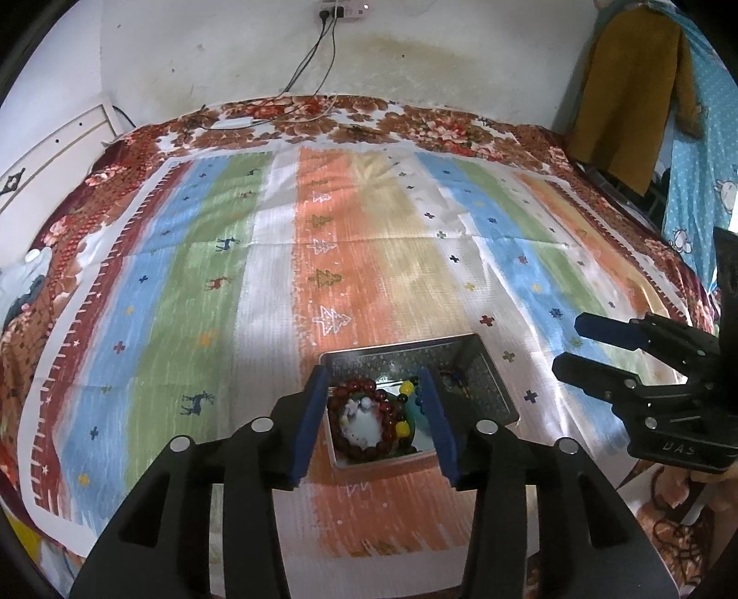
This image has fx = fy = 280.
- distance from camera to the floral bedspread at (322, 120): 0.766 m
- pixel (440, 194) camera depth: 0.537 m
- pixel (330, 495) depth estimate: 0.185 m
